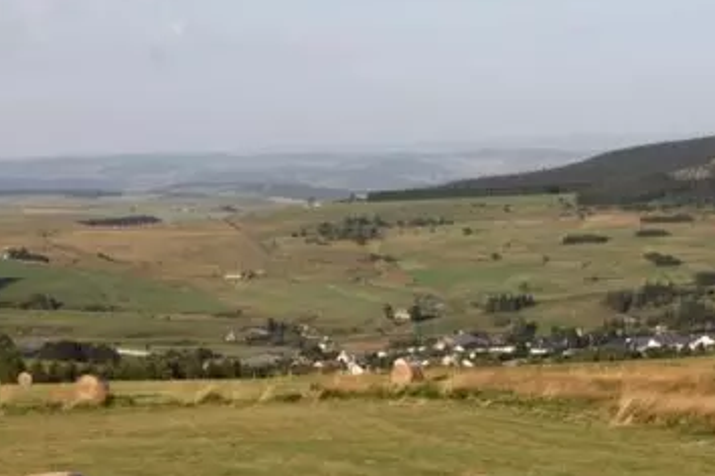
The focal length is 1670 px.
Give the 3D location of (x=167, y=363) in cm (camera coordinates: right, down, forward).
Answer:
(-662, 437, 5780)

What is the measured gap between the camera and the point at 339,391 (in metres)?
45.7

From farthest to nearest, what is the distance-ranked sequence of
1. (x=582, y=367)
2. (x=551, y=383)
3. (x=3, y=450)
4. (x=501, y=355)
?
(x=501, y=355)
(x=582, y=367)
(x=551, y=383)
(x=3, y=450)

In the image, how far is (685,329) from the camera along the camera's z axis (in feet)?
261

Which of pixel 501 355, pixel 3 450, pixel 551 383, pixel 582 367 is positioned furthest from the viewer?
pixel 501 355

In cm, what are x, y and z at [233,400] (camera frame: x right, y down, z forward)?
(-332, 436, 4468)

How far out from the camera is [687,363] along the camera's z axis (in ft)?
169

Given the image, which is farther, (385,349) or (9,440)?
(385,349)

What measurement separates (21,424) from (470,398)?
11779 millimetres

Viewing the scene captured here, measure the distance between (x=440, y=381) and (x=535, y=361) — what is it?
16781mm

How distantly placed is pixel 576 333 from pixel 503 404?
1458 inches

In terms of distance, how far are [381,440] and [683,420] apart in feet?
21.7

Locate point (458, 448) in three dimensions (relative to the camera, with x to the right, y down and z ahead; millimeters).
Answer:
(1931, 4018, 31654)

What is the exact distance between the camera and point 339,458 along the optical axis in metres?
30.1

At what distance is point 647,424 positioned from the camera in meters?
35.8

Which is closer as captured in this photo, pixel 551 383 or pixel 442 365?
pixel 551 383

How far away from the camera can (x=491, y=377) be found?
45.5 metres

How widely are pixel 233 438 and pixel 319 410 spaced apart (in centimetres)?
713

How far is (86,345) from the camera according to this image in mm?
74585

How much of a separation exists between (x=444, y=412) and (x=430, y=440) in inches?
257

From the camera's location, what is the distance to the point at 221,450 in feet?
104

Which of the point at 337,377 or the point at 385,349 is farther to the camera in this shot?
the point at 385,349

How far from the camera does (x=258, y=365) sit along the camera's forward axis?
211ft
